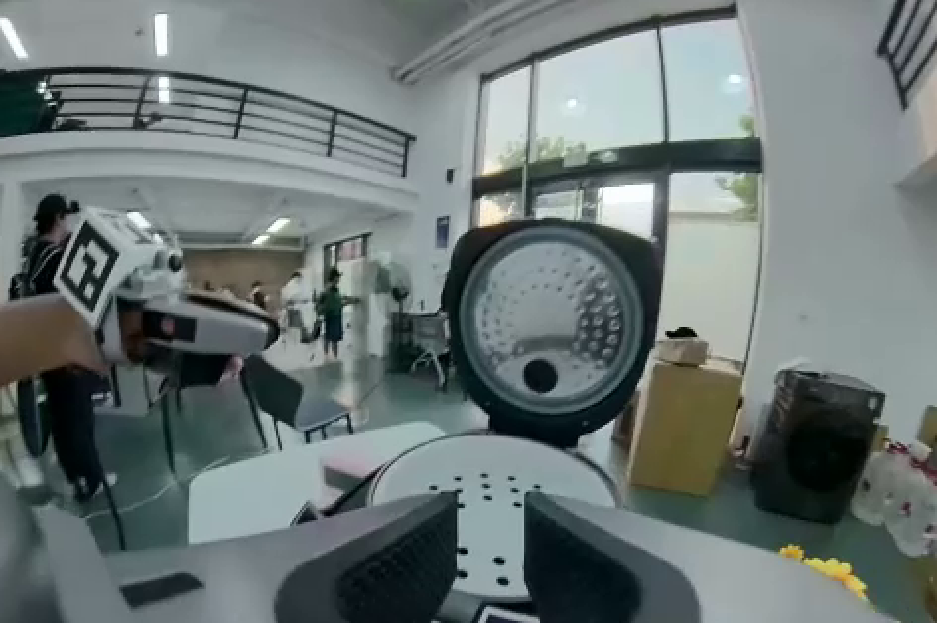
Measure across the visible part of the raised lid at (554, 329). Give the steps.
Physical span: about 27.7 cm
Opposite edges: (442, 301), (650, 353)
Span in the image = sqrt((650 - 442)^2 + (353 - 301)^2) = 214 px
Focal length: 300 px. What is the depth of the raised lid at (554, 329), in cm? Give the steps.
Distance from the camera = focal length * physical span / span in the image = 300 * 27.7 / 214 = 38.8 cm
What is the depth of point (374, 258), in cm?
465.7
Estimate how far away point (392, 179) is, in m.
4.101
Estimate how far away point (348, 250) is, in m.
5.872
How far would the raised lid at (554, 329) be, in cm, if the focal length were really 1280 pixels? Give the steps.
Distance from the camera = focal length * physical span / span in the image = 1280 * 27.7 / 214 = 165.7 cm
